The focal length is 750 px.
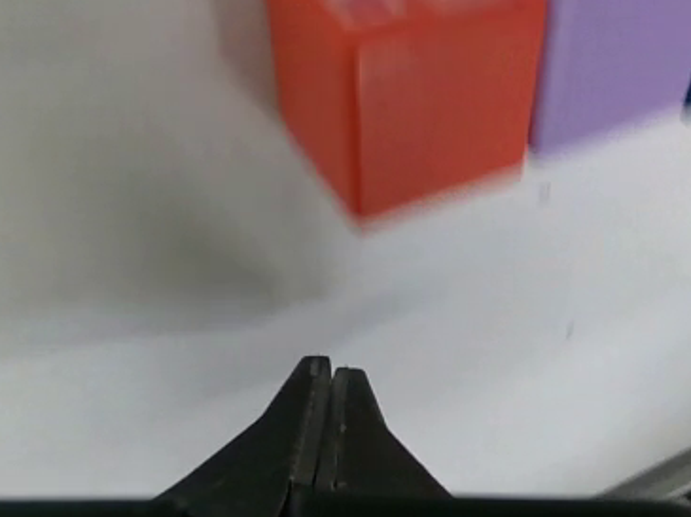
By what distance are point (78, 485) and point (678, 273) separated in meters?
0.18

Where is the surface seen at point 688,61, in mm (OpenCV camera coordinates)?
(53, -31, 116)

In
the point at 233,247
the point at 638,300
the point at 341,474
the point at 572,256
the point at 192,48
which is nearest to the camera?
the point at 341,474

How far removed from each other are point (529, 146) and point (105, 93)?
0.210 feet

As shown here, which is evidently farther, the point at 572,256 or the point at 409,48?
the point at 572,256

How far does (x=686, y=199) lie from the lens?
198 mm

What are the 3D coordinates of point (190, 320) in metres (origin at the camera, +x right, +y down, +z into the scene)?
(-0.031, 0.012, 0.147)

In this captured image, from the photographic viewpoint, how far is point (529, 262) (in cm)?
18.5

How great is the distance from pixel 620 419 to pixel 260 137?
0.21 m

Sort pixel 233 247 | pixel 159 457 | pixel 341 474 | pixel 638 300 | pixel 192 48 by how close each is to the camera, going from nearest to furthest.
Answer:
1. pixel 341 474
2. pixel 192 48
3. pixel 233 247
4. pixel 159 457
5. pixel 638 300

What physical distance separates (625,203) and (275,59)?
0.11 meters

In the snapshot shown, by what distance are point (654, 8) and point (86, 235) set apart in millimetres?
94

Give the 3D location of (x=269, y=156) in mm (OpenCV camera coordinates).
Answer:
(-13, -18, 130)

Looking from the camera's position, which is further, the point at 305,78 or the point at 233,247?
the point at 233,247

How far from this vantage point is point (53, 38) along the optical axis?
10.2cm

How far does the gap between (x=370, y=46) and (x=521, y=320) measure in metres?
0.13

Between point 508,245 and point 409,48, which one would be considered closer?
point 409,48

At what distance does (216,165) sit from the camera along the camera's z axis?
12.6 cm

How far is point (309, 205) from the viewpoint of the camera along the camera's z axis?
141 millimetres

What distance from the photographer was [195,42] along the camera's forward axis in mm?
111

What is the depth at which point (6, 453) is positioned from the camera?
5.85 inches

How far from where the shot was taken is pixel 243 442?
0.10 metres

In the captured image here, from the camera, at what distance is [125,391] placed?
15.2 cm
